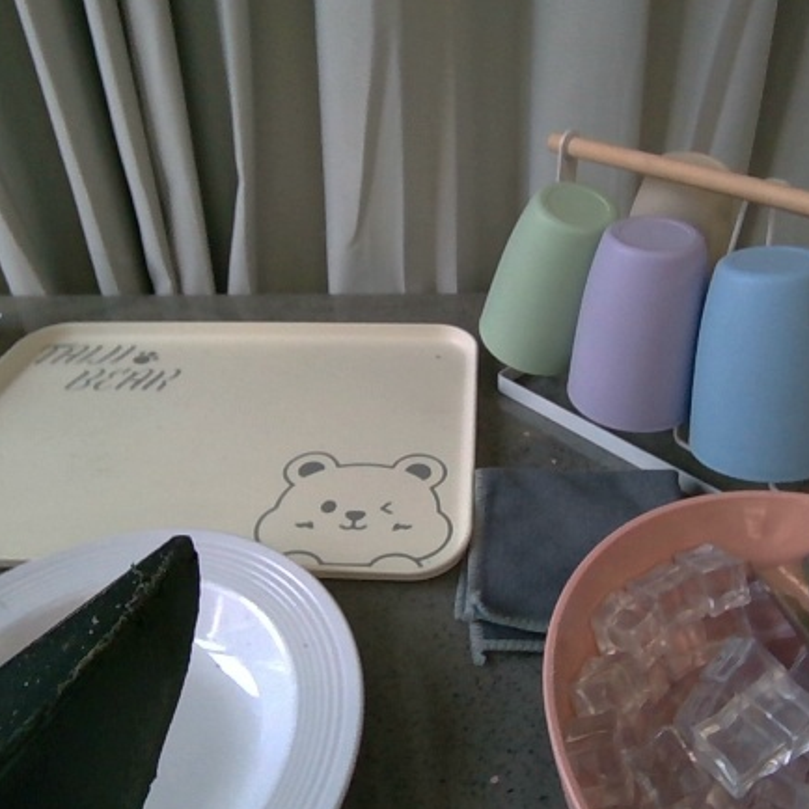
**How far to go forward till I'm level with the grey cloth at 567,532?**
240 mm.

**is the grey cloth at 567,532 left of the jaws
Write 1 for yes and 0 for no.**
0

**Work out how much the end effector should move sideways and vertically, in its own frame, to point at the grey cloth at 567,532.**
58 mm right; 201 mm down.

